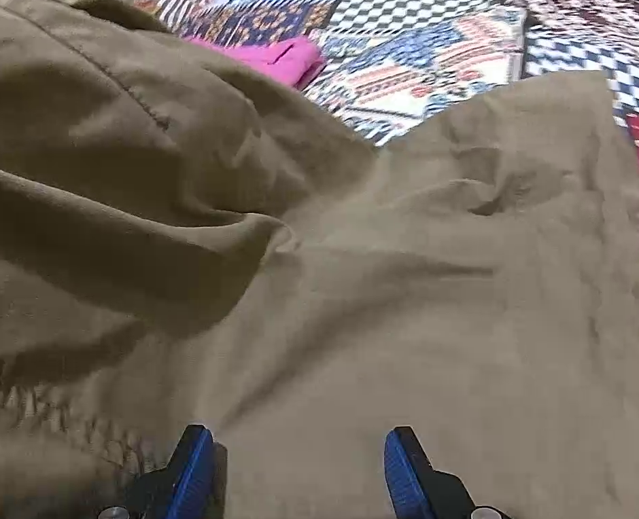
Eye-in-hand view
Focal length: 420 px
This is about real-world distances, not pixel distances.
how far away is the point at (x=154, y=325) from the point at (x=379, y=323) 7.5 cm.
If you stretched a string from the point at (x=349, y=334) straight to the point at (x=479, y=158), how long would it be? 11.7 cm.
Tell me the distance between the camera and the point at (x=479, y=158). 19.1 cm.
Distance of the point at (x=349, y=334) from the lens? 13.4 cm.
the depth at the point at (x=154, y=325)? 12.9 cm.
Along the viewing direction, how far away is the point at (x=379, y=323)? 13.7 cm.
what is distance between the point at (x=218, y=267) and the point at (x=251, y=284) 1.3 cm.
Give me the depth of the point at (x=218, y=267). 14.3 cm.
